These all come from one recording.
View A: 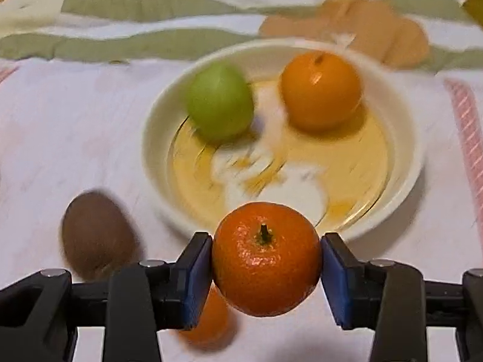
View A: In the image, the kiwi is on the left.
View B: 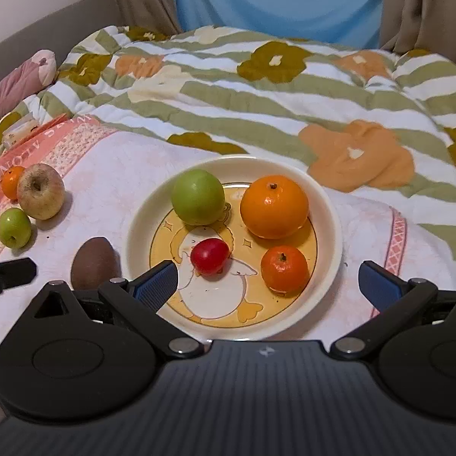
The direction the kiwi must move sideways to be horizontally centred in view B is right.
